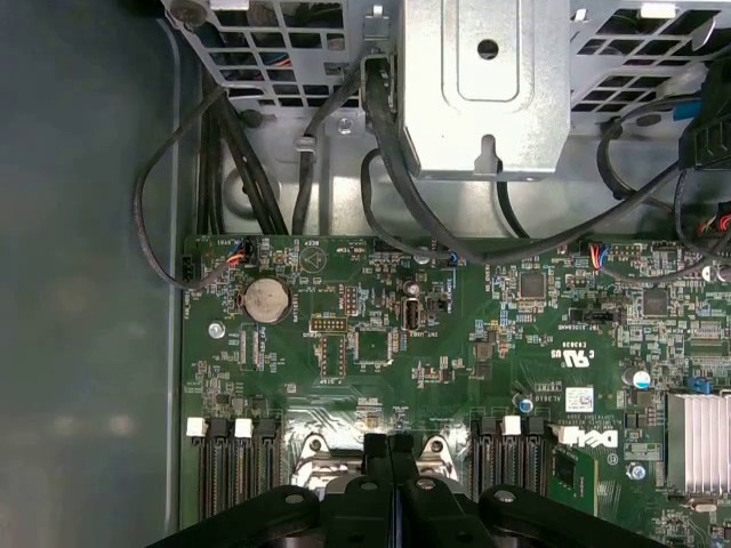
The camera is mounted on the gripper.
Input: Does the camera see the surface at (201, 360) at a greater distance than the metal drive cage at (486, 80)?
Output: Yep.
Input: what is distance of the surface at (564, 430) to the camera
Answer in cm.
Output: Approximately 18.8 cm.
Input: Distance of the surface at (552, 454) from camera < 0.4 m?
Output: Yep.
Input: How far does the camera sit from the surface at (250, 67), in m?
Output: Approximately 0.179 m.
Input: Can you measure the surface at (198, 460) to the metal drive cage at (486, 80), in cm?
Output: Approximately 19.4 cm.
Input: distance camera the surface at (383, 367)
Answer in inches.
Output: Approximately 8.2 in.
